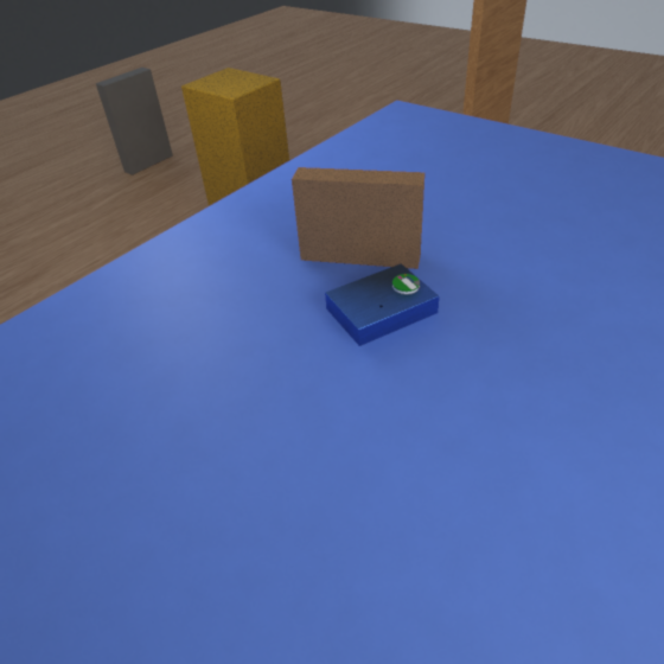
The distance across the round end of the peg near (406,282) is 0.05 m.
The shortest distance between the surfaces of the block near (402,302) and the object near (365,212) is 0.04 m.
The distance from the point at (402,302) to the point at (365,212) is 0.19 m.
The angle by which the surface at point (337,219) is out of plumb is 0 deg.
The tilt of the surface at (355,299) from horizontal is 0 deg.
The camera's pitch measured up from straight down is 48 deg.
